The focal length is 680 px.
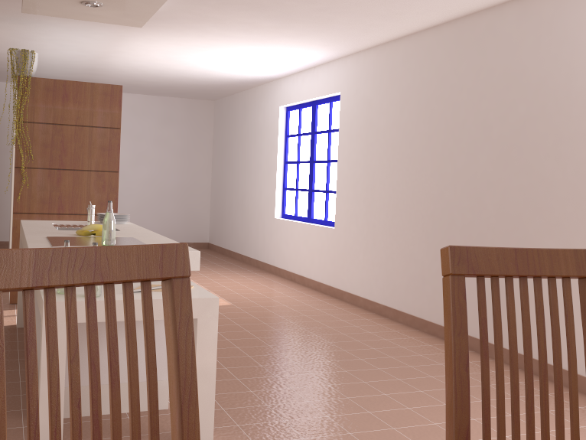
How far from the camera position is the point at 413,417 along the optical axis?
3509mm

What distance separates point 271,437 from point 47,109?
401cm

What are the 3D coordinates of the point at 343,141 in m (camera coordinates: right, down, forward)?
(0.52, -0.81, 6.98)

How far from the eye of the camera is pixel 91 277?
100 centimetres

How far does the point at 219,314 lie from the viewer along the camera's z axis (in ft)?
19.4

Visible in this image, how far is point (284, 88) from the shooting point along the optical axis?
8.51m

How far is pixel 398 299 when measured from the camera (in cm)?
597

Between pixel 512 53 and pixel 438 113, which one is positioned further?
pixel 438 113

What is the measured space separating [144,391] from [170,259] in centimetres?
251

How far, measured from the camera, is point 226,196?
1062 cm

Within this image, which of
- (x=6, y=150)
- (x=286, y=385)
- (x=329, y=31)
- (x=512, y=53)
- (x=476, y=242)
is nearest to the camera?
(x=286, y=385)

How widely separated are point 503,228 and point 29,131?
4043 millimetres

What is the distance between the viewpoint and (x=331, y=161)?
7452 millimetres

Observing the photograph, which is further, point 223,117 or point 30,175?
point 223,117

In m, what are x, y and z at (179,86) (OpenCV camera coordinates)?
(-1.66, -1.94, 9.79)

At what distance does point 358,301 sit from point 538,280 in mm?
5318

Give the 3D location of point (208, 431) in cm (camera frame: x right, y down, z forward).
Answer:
(-38, 94, 305)

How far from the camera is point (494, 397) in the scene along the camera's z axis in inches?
154

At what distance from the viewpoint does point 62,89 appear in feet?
19.6

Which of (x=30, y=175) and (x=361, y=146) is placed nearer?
(x=30, y=175)

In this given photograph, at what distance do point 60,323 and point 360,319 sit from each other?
3596mm

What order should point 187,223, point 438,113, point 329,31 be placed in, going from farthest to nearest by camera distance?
point 187,223 > point 329,31 > point 438,113

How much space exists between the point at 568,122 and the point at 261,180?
5.45 metres
